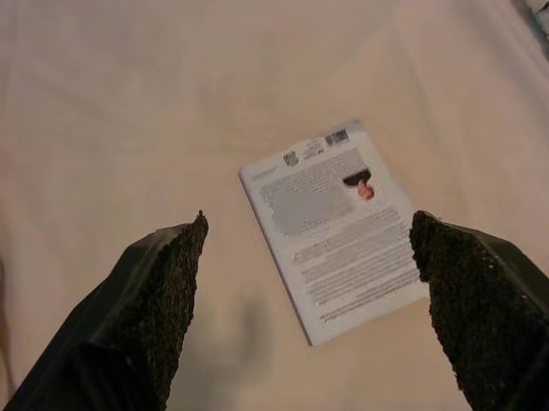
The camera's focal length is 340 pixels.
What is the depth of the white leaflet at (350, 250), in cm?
34.9
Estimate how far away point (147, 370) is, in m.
0.066
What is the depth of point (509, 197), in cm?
34.4
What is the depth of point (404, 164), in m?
0.366
